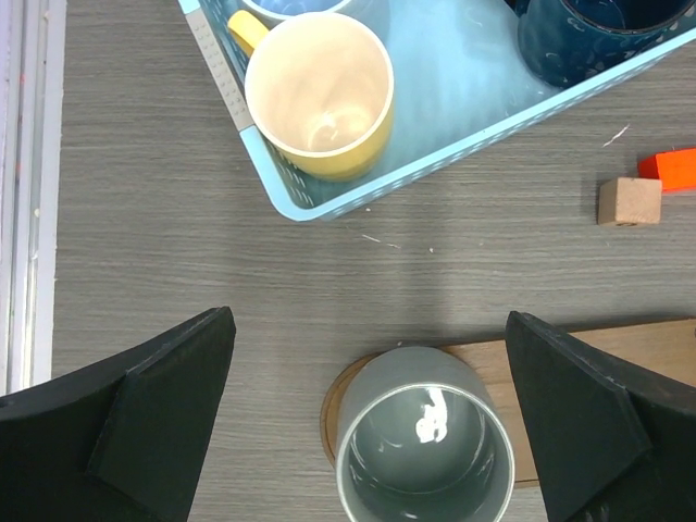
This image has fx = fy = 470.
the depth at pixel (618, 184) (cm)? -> It's 30.4 centimeters away.
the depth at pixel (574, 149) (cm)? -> It's 33.6 centimeters away.
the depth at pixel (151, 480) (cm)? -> It's 9.8 centimeters away.
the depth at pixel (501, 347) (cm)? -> It's 31.1 centimeters away.
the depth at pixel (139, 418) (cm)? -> It's 9.3 centimeters away.
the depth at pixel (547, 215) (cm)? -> It's 33.7 centimeters away.
